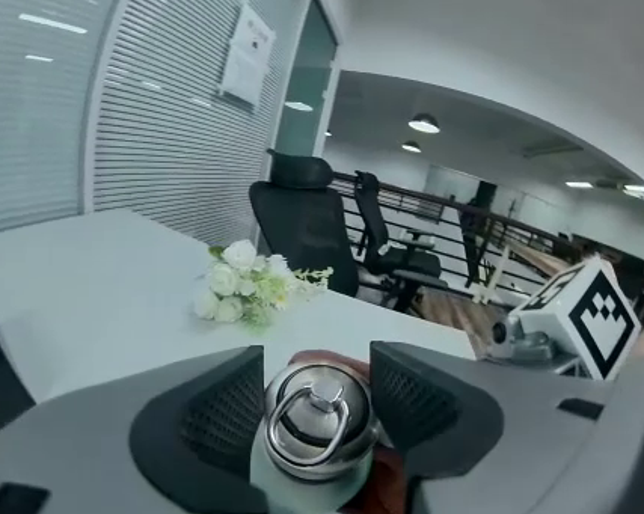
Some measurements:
**Question:** Give me the depth of the point at (159, 181). Answer in centimeters. Number only.
**Answer:** 73.6

**Question:** Is distance camera to the point at (489, 288) smaller than 490 centimetres?
**Answer:** yes

**Question:** The point at (151, 317) and the point at (220, 47): distance? Answer in centimeters. Number only.
**Answer:** 110.5

